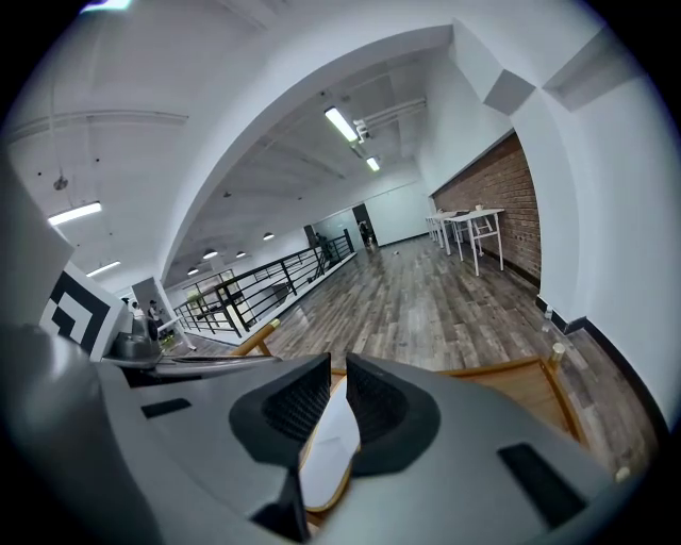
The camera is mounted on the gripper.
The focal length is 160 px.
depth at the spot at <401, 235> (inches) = 200.7
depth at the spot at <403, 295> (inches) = 79.9
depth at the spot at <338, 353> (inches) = 55.4
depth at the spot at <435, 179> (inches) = 132.4
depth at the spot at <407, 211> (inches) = 192.0
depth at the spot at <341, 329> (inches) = 71.1
